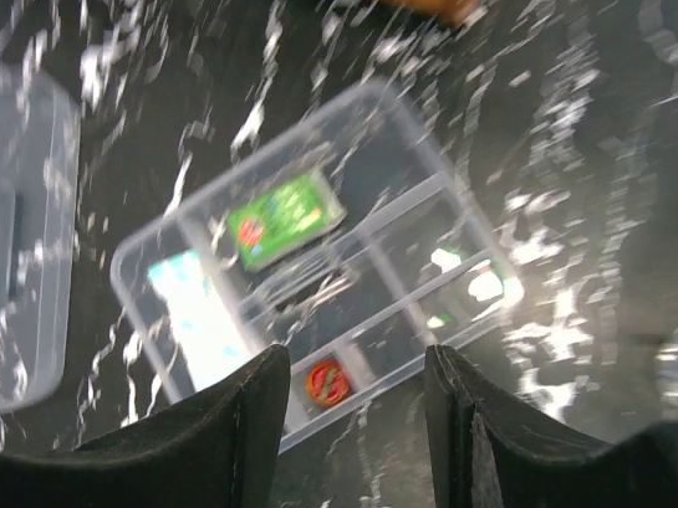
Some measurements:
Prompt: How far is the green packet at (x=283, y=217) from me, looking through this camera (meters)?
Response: 0.280 m

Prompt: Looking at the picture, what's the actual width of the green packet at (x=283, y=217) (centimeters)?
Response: 3.8 cm

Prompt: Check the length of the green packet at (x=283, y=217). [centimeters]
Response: 6.4 cm

